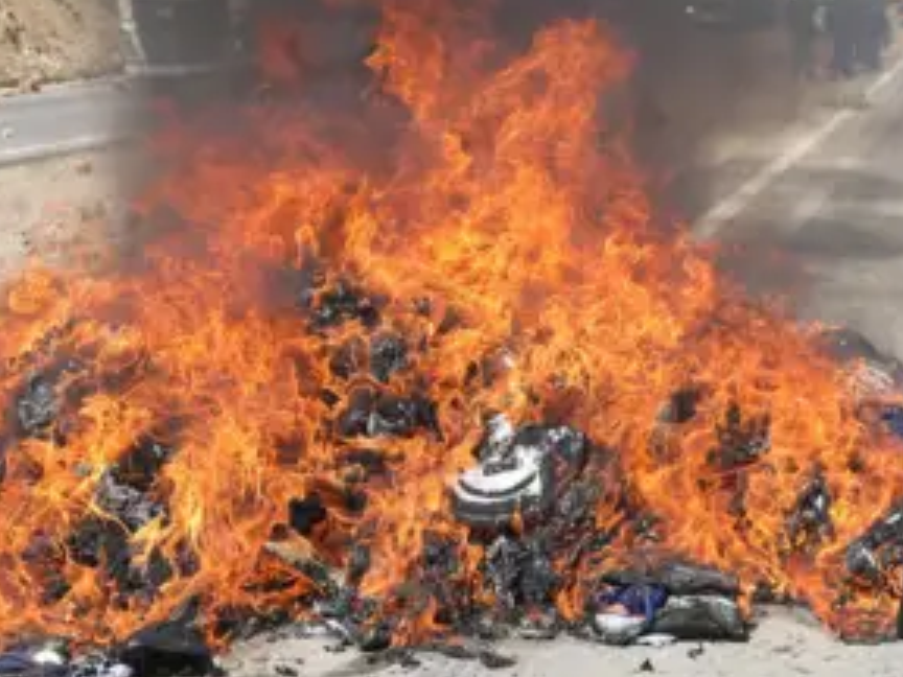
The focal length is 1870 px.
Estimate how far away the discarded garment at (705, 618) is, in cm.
504.3
